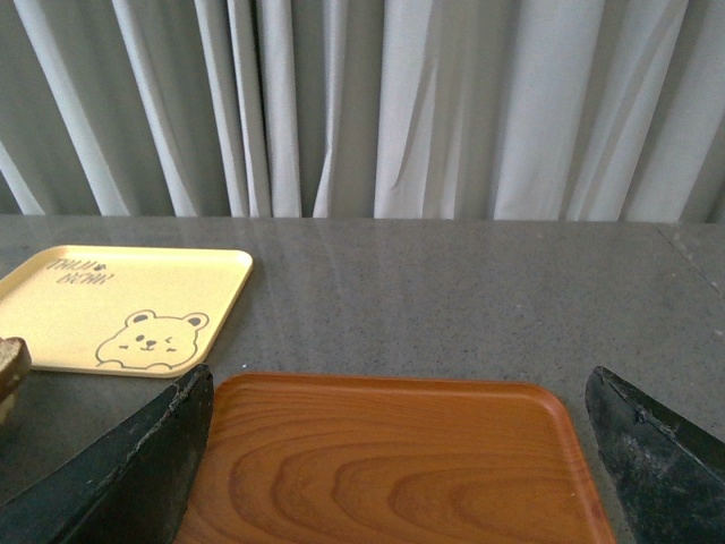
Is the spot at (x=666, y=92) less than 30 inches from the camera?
Yes

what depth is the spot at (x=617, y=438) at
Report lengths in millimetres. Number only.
88

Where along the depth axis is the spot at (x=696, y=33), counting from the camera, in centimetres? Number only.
52.8

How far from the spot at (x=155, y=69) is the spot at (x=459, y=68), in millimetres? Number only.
402

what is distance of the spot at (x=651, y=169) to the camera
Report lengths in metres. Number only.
0.629

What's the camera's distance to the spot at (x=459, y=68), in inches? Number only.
22.3

